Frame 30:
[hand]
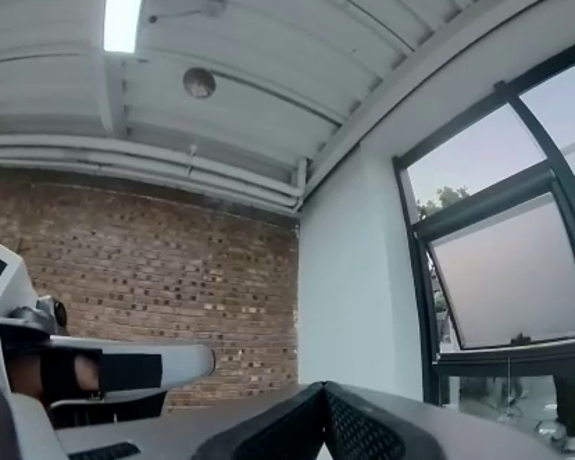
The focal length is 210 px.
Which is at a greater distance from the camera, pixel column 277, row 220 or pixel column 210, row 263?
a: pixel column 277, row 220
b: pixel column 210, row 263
a
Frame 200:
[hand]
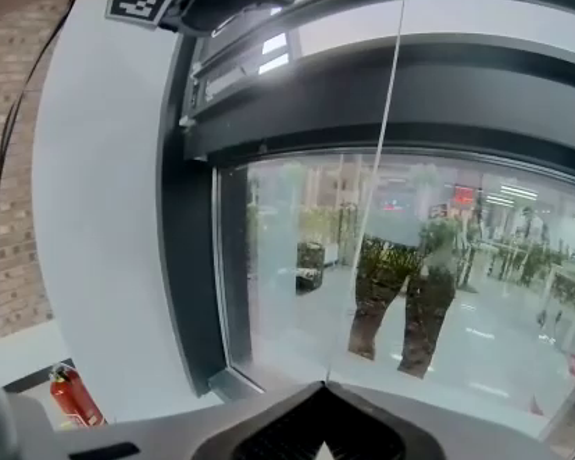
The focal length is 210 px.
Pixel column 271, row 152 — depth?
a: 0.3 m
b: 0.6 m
a
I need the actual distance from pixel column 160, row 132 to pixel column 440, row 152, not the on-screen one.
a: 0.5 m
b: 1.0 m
a
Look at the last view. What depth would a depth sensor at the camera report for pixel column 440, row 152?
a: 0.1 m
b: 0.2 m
b
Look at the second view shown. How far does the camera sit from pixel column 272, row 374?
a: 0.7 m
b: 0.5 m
b
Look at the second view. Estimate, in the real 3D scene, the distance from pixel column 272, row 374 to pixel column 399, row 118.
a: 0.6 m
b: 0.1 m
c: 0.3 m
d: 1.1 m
a
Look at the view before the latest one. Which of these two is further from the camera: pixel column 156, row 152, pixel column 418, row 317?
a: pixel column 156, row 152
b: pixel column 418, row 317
a
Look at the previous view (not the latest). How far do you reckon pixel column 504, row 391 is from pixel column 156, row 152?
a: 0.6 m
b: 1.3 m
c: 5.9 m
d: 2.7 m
d
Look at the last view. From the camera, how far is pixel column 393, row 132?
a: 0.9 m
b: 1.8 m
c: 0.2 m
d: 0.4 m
c
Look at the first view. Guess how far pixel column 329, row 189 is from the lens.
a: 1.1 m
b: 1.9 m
b
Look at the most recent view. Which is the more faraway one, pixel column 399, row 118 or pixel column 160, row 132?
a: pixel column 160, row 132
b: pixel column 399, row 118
a
